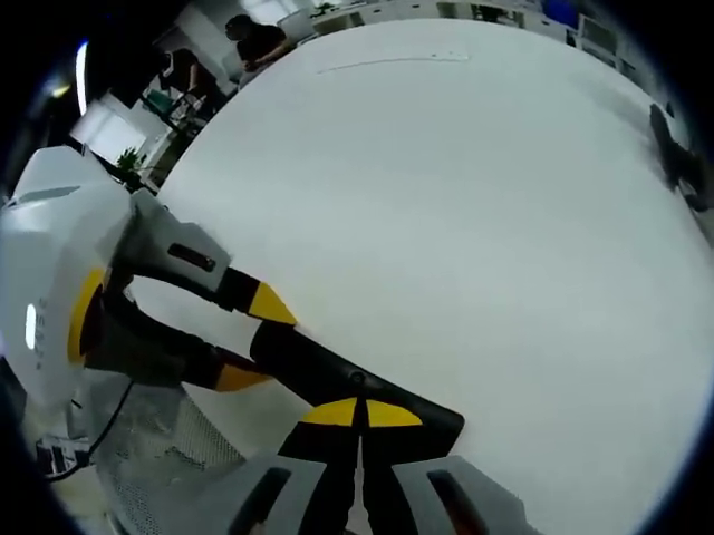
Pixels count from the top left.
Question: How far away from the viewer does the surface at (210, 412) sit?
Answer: Along the camera's viewing axis, the surface at (210, 412) is 177 millimeters out.

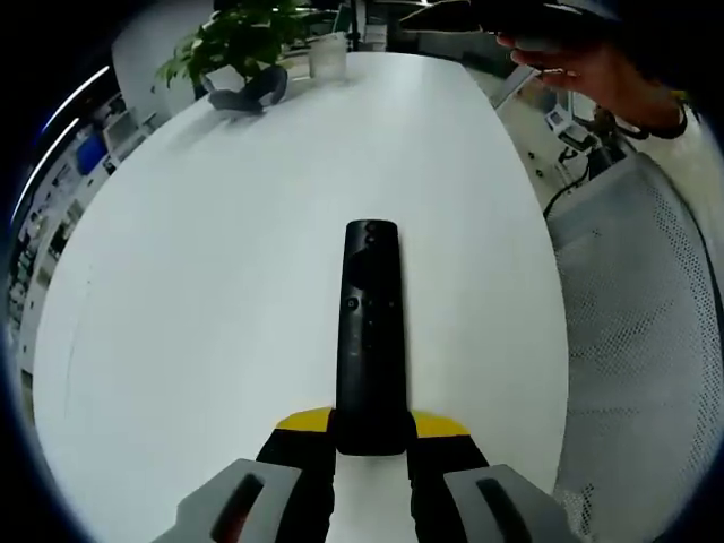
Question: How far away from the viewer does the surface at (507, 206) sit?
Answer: Along the camera's viewing axis, the surface at (507, 206) is 203 millimeters out.

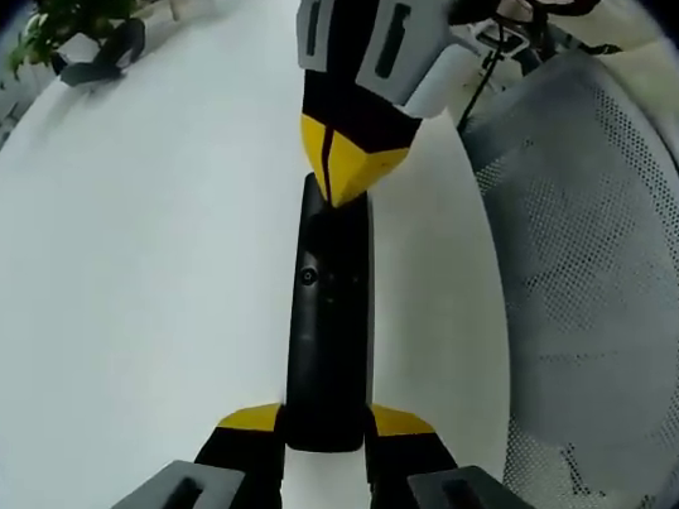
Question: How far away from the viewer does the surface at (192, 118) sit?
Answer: Along the camera's viewing axis, the surface at (192, 118) is 189 millimeters out.

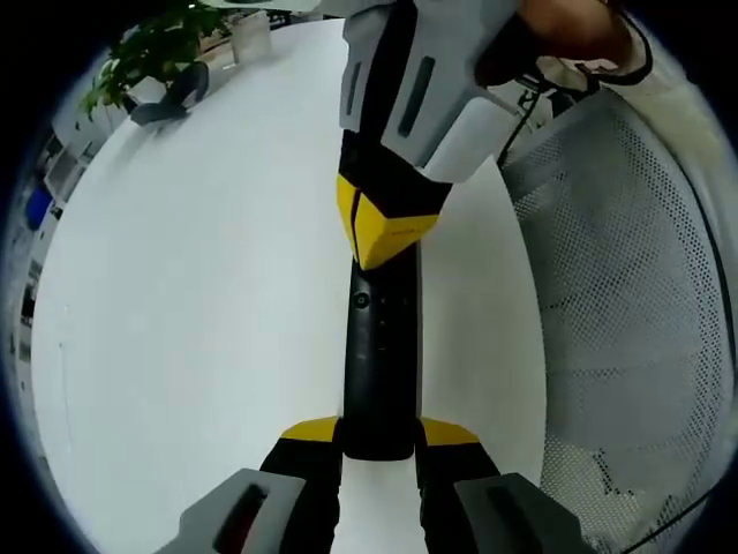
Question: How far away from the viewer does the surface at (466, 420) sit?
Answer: Along the camera's viewing axis, the surface at (466, 420) is 128 millimeters out.

